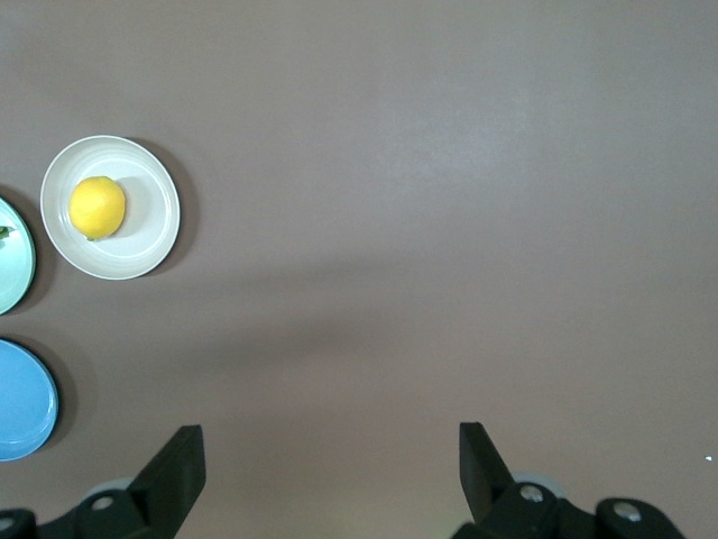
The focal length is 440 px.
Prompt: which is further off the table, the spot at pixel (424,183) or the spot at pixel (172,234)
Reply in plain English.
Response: It's the spot at pixel (172,234).

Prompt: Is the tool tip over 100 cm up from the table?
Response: no

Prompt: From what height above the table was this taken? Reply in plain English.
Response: It's 60.4 cm up.

